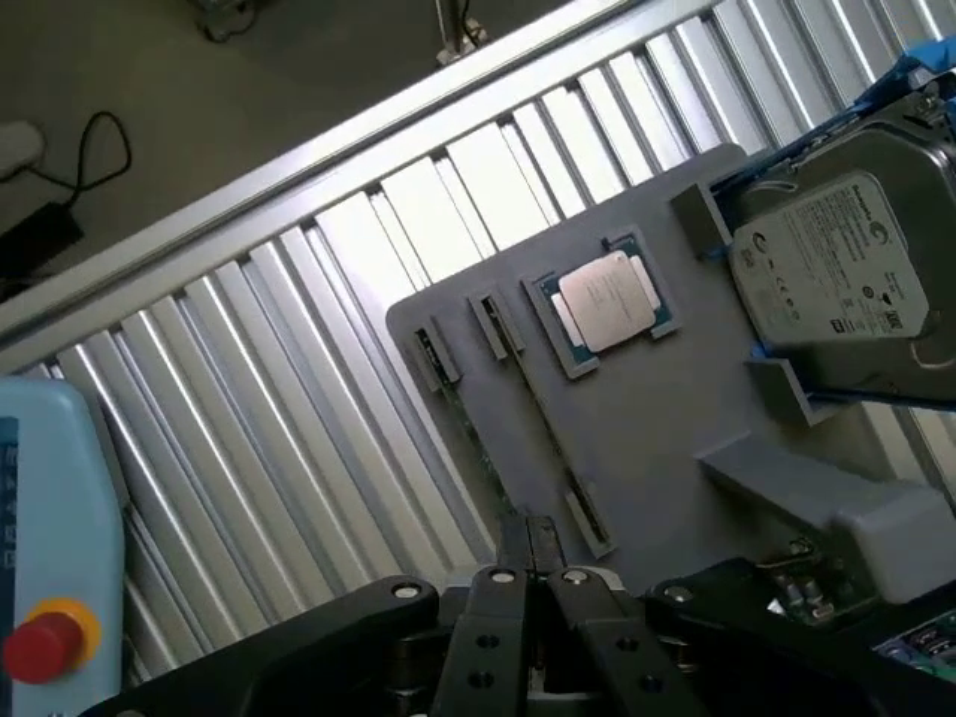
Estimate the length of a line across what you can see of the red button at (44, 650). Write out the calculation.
Real size ≈ 3.0 cm
Edges: (29, 620), (58, 677)
Size in the image = sqrt((58 - 29)^2 + (677 - 620)^2) = 64 px
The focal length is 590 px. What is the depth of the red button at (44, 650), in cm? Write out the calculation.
Distance from the camera = focal length * real size / size in the image = 590 * 3.0 / 64 = 27.7 cm
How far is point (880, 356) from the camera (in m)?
0.22
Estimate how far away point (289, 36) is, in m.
1.12
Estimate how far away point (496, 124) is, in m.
0.31
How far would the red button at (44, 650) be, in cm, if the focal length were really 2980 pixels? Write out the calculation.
Distance from the camera = focal length * real size / size in the image = 2980 * 3.0 / 64 = 139.7 cm
